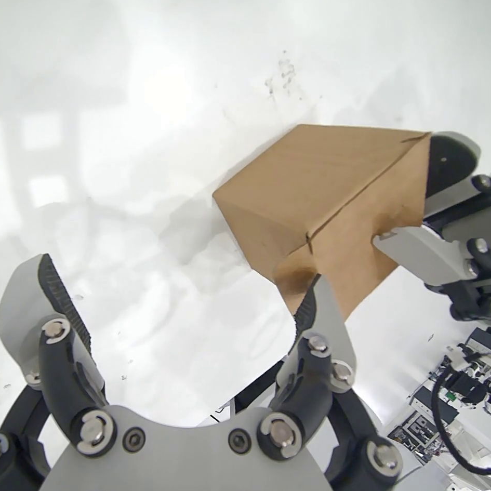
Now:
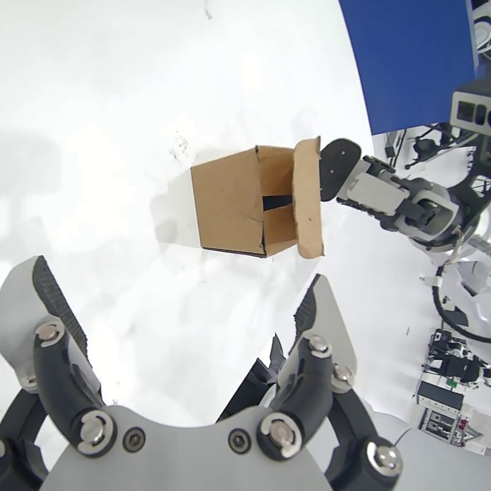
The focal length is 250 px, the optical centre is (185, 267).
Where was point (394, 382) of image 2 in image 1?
[395, 379]
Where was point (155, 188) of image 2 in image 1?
[230, 135]
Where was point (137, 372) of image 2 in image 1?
[154, 350]
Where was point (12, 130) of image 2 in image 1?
[39, 5]
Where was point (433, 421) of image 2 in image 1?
[418, 424]
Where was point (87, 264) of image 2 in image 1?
[119, 224]
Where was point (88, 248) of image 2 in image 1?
[124, 204]
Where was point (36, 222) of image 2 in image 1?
[59, 158]
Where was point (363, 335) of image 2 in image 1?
[384, 329]
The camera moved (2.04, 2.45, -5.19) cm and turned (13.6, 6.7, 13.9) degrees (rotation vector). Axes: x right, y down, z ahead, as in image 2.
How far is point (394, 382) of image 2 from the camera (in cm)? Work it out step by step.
Same point in image 1: (395, 379)
Lens distortion: too large to triangulate
Depth ≈ 367.4 cm
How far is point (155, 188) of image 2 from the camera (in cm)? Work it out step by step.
Same point in image 1: (230, 135)
Lens distortion: small
Corrected for the turn = (230, 135) rotated by (-13.6, -6.7, -13.9) degrees = (175, 201)
Parallax in x = 175 - 155 = 20 px
Pixels from centre = 175 - 185 = -10 px
Depth = (focal length × move right - pixels from centre × move ahead) / parallax = (250 × 2.04 - (-10) × (-5.19)) / 20 = (510 - 51.9) / 20 = 458.1 / 20 = 22.9 cm
